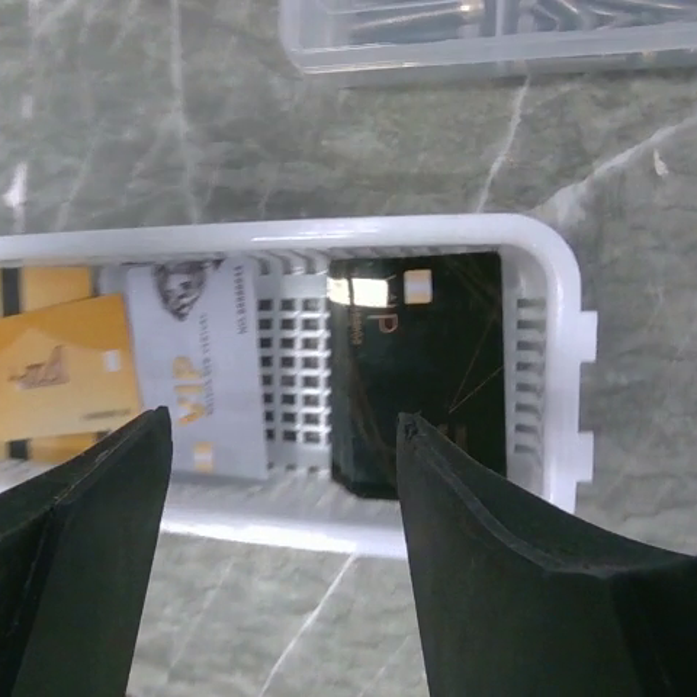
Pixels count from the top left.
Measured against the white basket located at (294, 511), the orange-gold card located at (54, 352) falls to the left in the image.
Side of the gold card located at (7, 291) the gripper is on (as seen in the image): right
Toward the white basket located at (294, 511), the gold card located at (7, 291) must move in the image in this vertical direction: down.
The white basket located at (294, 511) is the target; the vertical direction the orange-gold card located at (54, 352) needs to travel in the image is down.
